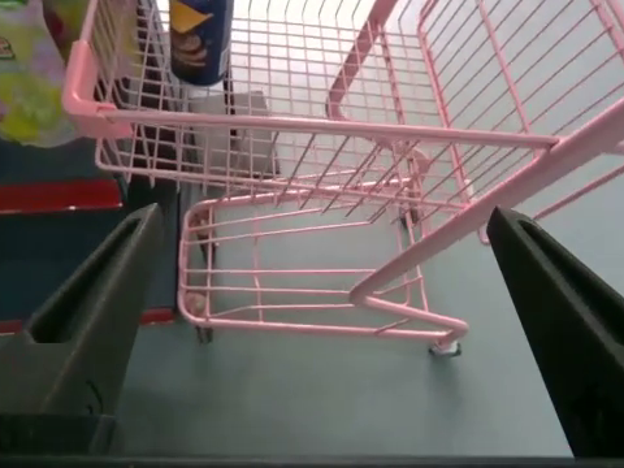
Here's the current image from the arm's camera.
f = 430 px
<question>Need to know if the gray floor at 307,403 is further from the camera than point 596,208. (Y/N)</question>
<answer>N</answer>
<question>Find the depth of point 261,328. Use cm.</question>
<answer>Somewhere near 87.8cm.</answer>
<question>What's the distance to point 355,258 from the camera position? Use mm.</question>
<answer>Its depth is about 1119mm.</answer>
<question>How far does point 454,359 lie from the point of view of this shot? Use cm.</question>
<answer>The depth is 104.5cm.</answer>
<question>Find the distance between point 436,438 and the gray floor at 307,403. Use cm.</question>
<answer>About 30.0cm.</answer>
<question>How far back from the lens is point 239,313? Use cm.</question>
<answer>Close to 98.3cm.</answer>
